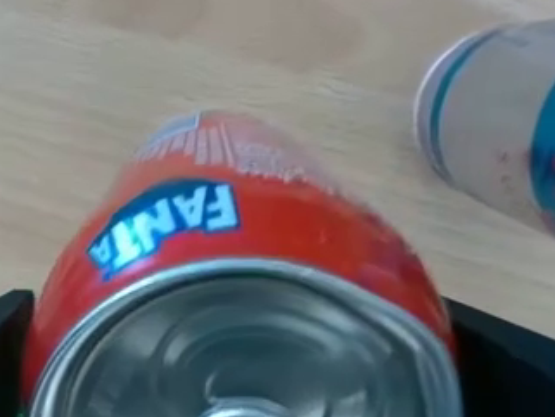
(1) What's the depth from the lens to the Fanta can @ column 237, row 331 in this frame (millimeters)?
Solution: ~70mm
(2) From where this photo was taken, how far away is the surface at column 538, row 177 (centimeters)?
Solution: ~12.3cm
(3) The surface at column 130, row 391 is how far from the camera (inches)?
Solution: ~2.8in
